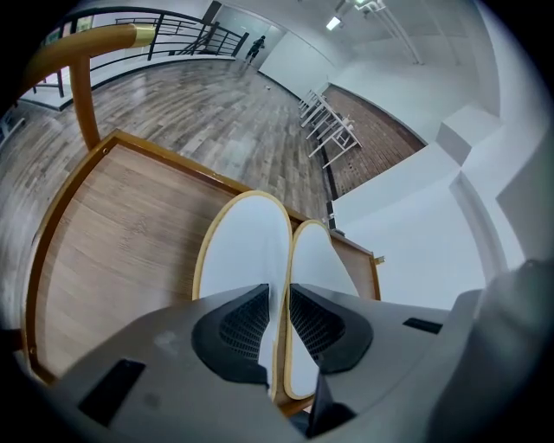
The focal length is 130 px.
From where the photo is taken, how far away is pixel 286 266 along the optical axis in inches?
5.28

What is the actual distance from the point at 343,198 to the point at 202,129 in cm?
170.1

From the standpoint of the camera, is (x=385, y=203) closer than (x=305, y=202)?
Yes

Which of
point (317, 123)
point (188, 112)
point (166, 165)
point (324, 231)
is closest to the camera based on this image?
point (166, 165)

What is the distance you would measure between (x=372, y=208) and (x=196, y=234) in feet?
4.724

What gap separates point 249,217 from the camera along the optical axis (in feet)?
0.436

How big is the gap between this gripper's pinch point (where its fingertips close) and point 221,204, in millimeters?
111

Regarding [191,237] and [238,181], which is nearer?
[191,237]

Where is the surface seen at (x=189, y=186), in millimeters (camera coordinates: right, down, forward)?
(-102, -39, 129)

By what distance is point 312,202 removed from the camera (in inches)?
59.71

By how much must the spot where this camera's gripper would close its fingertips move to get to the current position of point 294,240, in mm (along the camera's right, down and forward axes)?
(10, -29, 47)

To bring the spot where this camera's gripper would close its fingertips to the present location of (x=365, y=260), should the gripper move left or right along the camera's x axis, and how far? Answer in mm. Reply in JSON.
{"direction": "right", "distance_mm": 245}

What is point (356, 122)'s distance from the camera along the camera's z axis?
1939 millimetres

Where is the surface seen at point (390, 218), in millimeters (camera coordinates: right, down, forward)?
(1133, -28, 1113)

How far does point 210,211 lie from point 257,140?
1.569 metres

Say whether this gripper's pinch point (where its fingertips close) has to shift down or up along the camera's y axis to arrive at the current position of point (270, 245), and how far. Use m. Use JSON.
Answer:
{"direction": "up", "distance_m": 0.028}

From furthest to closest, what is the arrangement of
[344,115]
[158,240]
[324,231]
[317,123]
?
[317,123], [344,115], [324,231], [158,240]

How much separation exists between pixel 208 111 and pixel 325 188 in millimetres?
1849

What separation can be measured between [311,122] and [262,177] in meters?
3.381

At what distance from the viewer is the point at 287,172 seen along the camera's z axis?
1.466 metres

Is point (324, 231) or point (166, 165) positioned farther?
point (324, 231)

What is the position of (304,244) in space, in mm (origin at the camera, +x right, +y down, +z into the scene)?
(31, 29, 163)

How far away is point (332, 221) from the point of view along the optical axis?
59.90 inches

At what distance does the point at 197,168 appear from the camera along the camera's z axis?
13.3 centimetres

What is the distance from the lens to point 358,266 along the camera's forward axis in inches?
11.72

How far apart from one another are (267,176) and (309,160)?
1.100m

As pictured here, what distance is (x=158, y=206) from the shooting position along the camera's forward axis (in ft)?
0.338
